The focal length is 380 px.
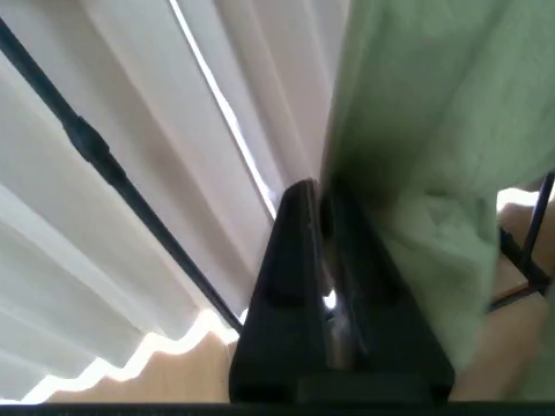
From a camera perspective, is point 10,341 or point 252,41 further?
point 10,341

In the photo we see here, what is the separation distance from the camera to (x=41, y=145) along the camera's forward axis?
2.125ft

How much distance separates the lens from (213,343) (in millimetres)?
1142

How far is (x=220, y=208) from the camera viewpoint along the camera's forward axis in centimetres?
86.6

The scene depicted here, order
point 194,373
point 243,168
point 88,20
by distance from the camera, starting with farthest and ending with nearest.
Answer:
point 194,373, point 243,168, point 88,20

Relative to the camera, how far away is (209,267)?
0.973 meters

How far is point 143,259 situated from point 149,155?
30.2cm

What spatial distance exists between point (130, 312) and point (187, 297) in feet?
0.509

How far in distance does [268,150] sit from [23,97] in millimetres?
411

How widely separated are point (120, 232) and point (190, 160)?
9.39 inches

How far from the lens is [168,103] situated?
66.0cm

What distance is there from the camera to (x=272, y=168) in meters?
0.774

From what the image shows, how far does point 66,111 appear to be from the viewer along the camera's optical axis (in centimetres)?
44.1

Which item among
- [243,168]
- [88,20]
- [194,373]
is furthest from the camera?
[194,373]

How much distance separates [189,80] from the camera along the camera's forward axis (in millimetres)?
626

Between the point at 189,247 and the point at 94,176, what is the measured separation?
27.2cm

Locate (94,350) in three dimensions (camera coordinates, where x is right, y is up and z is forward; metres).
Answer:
(-0.519, -0.404, 1.067)

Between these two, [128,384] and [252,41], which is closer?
[252,41]

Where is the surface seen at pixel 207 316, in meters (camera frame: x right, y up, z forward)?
(-0.215, -0.328, 1.147)

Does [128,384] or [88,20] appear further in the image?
[128,384]

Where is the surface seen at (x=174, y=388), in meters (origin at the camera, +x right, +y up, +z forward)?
(-0.299, -0.521, 1.082)

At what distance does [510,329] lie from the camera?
0.915 meters

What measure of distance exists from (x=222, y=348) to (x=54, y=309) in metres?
0.463
